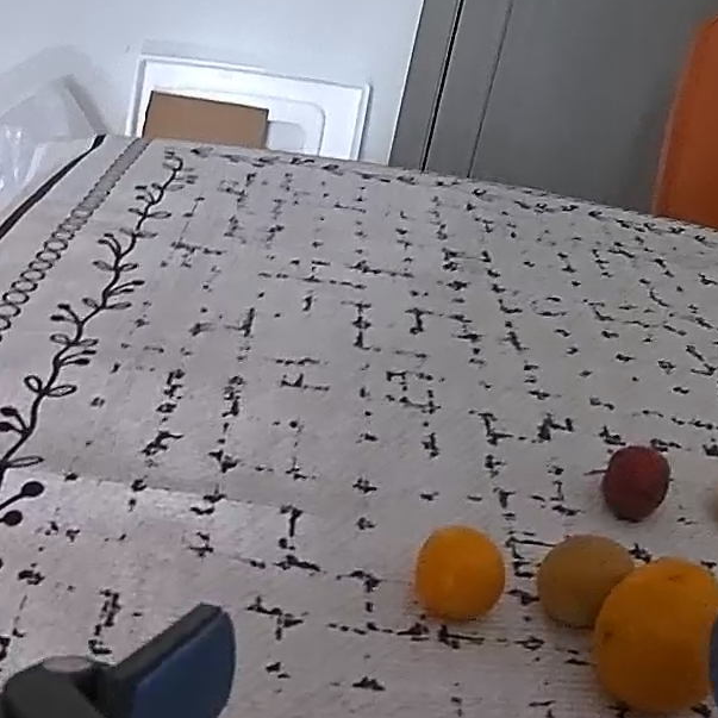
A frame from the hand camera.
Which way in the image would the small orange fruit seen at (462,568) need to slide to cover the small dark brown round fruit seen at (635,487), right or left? right
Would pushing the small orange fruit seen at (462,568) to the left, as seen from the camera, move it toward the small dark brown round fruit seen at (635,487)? no
